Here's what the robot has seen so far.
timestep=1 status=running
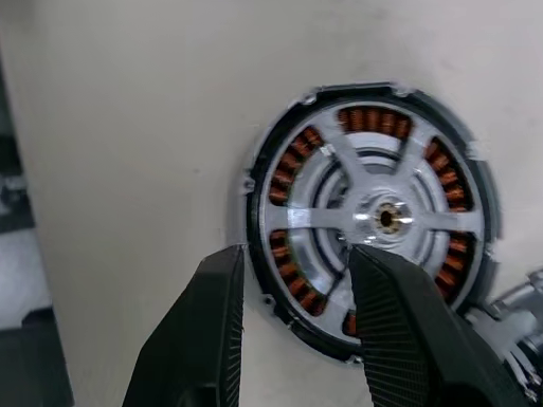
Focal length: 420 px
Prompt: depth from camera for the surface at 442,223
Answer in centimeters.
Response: 14.1

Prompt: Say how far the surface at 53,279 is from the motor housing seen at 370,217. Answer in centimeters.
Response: 10.4

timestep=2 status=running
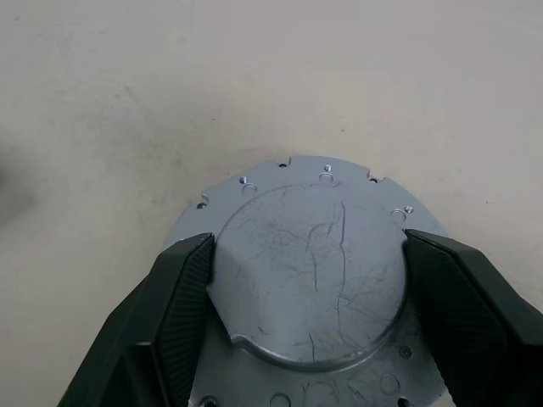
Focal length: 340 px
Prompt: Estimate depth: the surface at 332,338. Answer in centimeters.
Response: 7.9

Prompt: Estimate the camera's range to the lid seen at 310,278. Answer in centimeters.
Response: 8.7

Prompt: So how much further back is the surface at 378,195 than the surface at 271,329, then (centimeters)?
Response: 2.7

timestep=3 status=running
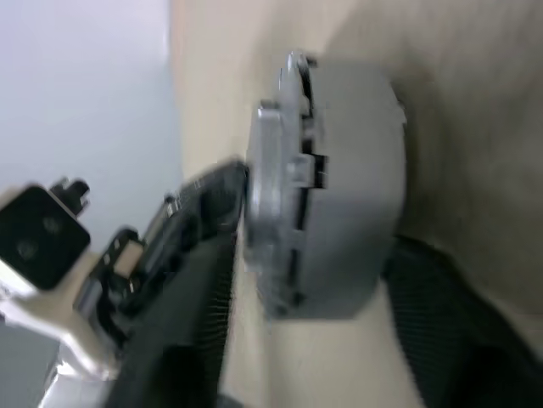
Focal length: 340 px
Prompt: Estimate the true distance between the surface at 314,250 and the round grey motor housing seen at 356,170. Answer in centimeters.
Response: 2.3

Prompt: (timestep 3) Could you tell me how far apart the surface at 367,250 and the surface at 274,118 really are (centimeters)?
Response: 4.2

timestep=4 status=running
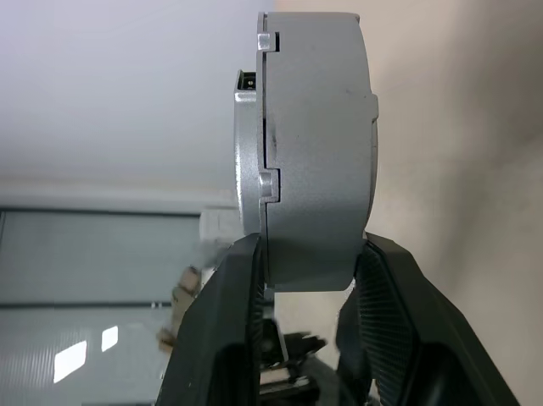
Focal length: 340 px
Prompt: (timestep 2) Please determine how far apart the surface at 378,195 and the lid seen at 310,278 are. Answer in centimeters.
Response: 3.9

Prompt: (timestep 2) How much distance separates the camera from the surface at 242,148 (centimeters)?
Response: 16.7

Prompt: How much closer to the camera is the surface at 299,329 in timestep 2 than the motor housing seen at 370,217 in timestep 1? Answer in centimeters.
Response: 5.4

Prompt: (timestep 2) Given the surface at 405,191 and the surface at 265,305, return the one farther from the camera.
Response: surface at 405,191

